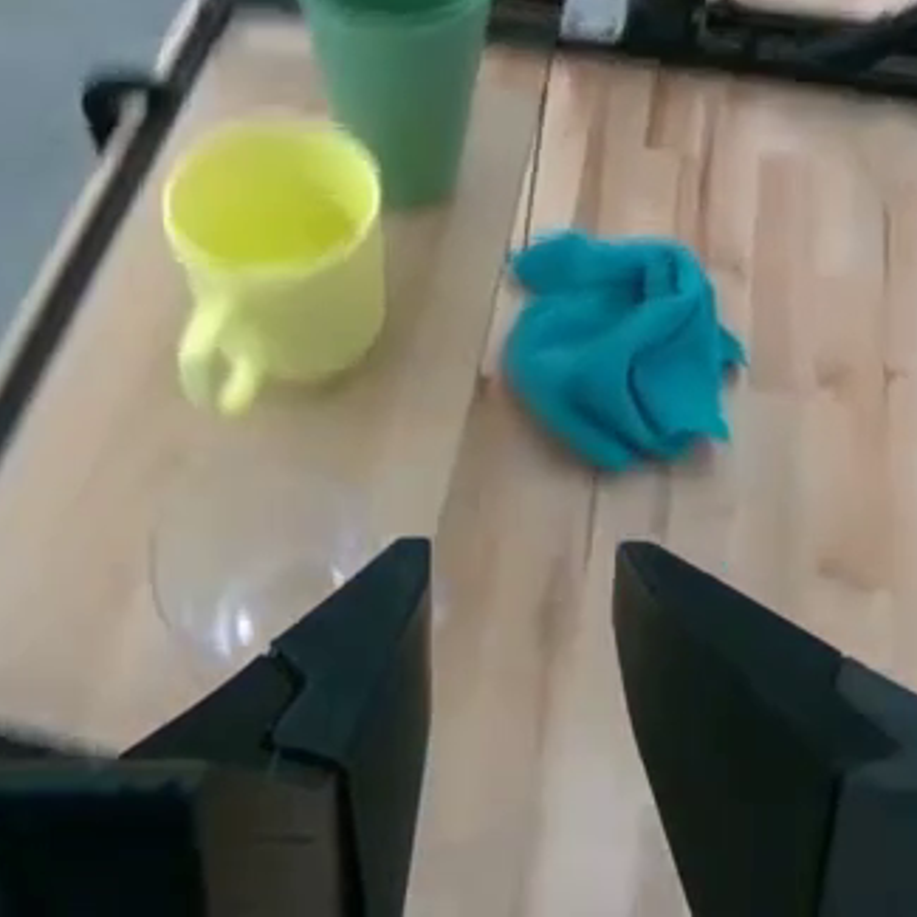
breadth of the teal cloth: 0.16m
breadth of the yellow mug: 0.08m
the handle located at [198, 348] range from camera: 0.34m
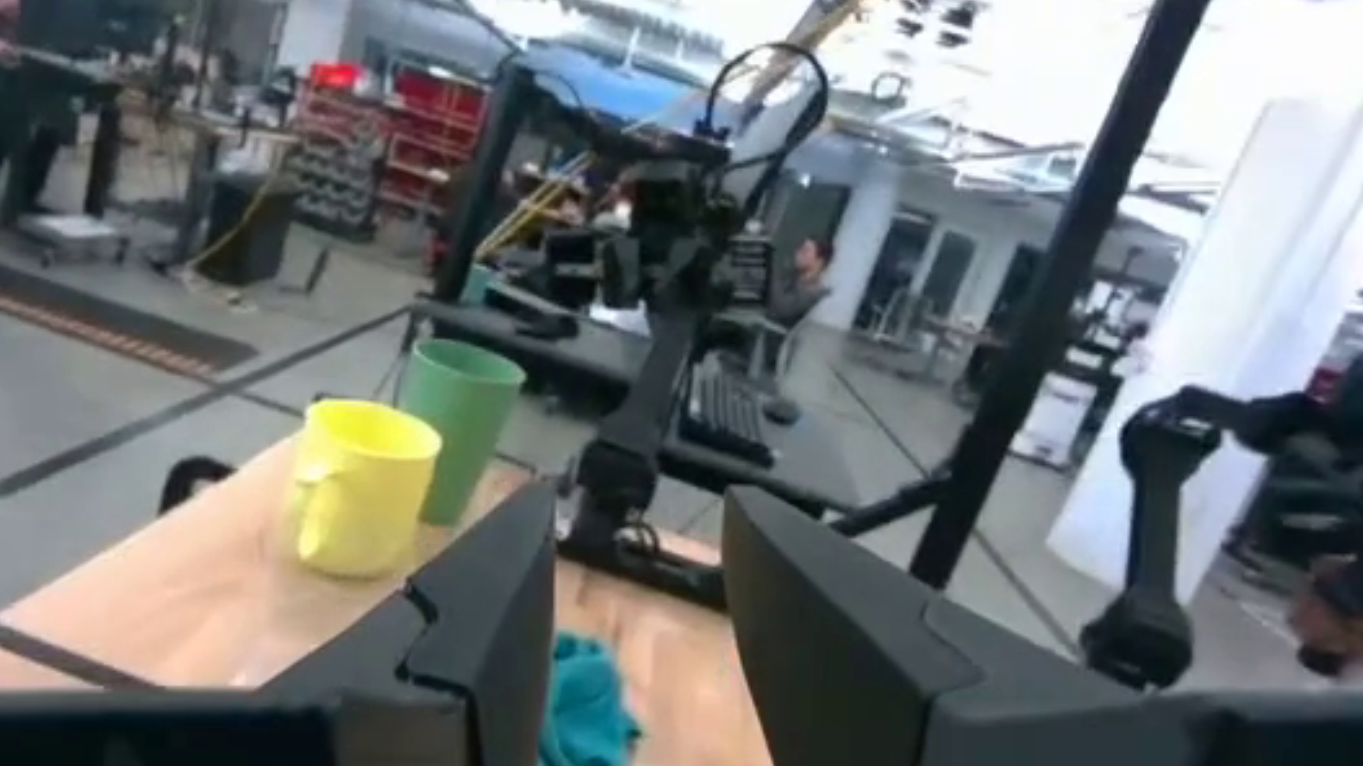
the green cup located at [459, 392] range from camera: 0.62m
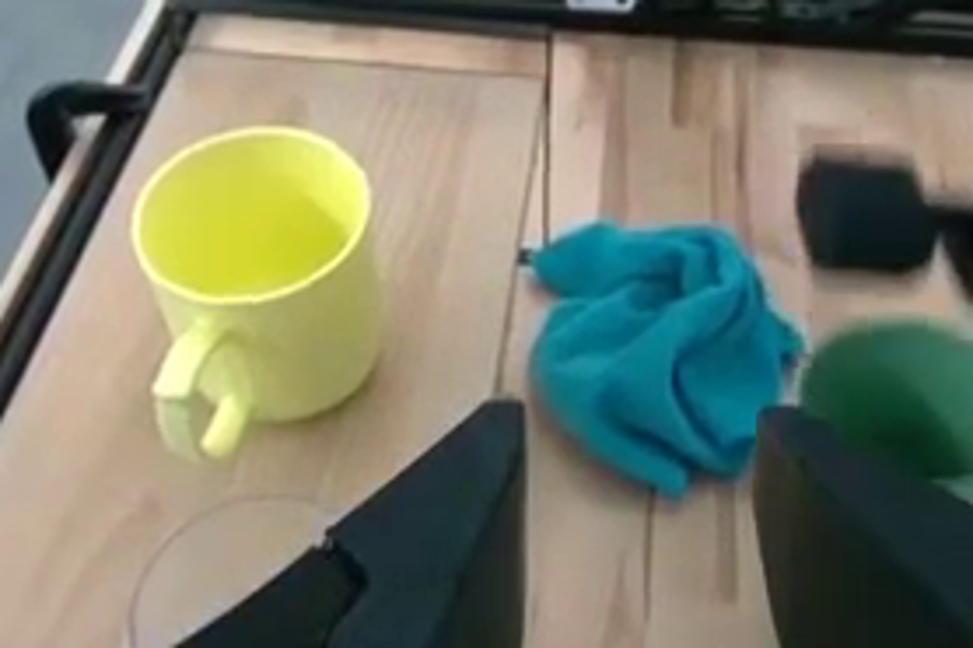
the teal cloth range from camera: 0.59m
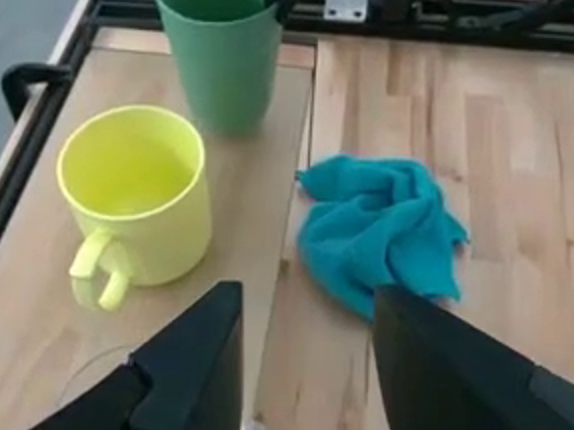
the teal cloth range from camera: 0.55m
